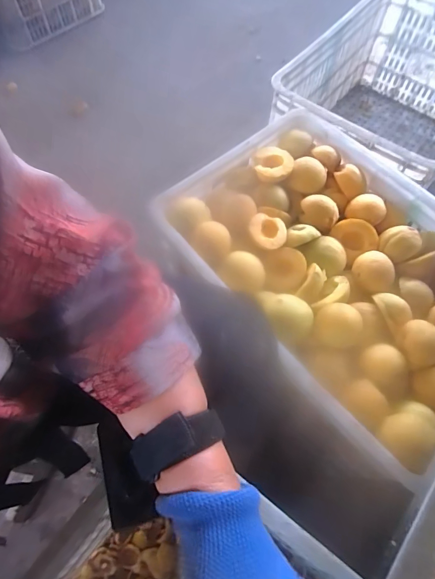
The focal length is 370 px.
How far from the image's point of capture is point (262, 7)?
1261 millimetres

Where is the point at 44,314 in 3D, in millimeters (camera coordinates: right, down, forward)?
(-107, 14, 228)

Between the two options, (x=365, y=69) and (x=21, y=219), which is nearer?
(x=21, y=219)

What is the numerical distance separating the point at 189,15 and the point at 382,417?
1365mm

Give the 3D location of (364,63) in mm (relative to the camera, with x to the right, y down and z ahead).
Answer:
(404, -630, 1034)

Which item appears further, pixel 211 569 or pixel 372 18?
pixel 372 18

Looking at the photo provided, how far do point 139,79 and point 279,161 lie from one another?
0.72 m

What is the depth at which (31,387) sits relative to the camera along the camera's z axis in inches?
11.70

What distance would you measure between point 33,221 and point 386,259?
507mm

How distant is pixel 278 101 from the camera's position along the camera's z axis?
724 mm

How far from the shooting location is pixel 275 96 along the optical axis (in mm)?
723

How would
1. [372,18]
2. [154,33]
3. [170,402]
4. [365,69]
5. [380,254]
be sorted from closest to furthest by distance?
[170,402] → [380,254] → [372,18] → [365,69] → [154,33]

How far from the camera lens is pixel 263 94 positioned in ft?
3.52

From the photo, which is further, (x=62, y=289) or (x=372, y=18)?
(x=372, y=18)

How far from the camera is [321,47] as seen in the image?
29.81 inches

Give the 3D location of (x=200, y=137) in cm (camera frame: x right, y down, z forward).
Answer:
(-5.2, -44.4, 107.6)

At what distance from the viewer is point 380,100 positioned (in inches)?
43.49

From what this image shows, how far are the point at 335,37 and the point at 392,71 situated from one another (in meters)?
0.33

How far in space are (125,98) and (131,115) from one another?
0.05 metres

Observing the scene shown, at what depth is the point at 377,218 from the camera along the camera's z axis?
1.951 feet

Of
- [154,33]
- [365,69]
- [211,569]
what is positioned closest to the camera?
[211,569]

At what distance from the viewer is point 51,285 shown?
0.23 m

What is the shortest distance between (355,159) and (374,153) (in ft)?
0.13
